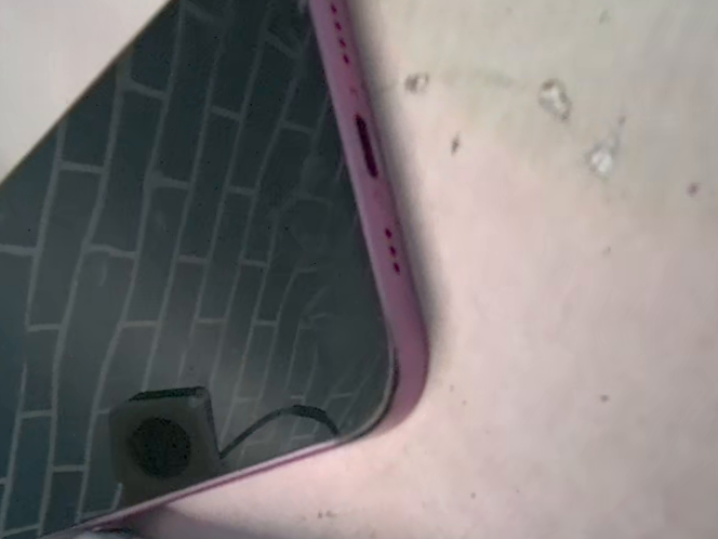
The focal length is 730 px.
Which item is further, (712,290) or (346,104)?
(346,104)

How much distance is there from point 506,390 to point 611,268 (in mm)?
19

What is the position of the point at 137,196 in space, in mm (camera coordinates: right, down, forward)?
(-38, -10, 134)

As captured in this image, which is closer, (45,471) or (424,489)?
(424,489)

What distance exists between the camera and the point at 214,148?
0.120m

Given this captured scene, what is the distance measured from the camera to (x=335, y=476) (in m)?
0.114

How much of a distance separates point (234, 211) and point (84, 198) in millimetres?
42

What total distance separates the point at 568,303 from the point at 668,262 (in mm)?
12

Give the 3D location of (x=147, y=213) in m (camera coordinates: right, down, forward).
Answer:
(-0.036, -0.007, 0.132)

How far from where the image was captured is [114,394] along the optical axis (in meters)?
0.141

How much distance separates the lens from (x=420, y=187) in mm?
105

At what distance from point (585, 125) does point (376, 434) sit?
0.161 ft

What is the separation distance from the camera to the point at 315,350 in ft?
0.350

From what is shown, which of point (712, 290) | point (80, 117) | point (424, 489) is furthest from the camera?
point (80, 117)

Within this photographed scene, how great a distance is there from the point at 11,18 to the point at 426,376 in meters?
0.136

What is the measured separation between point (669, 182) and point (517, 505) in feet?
0.134

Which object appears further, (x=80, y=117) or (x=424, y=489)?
(x=80, y=117)

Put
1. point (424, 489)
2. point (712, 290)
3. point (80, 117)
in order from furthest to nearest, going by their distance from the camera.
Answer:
point (80, 117), point (424, 489), point (712, 290)

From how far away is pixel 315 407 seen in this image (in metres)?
0.107

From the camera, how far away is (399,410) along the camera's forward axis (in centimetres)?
10.2

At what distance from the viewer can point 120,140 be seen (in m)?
0.137

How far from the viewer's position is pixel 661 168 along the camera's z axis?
83mm

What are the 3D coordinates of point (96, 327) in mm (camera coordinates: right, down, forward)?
(-50, 12, 143)
